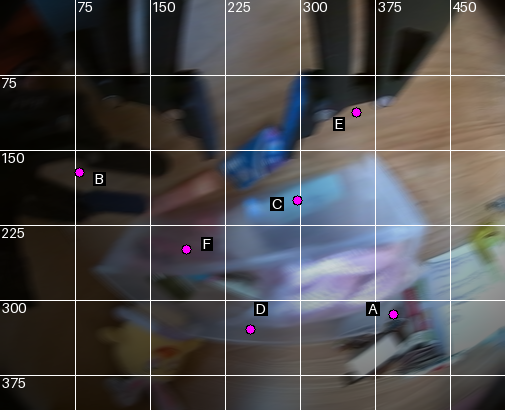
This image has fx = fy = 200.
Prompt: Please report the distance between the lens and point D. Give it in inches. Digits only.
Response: 8.3

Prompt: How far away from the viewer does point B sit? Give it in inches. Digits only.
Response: 6.7

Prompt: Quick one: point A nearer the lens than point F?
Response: nope

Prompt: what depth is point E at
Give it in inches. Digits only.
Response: 4.4

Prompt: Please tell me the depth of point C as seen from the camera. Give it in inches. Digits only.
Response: 4.9

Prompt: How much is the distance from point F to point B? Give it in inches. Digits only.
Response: 6.8

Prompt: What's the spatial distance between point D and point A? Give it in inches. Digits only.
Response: 7.6

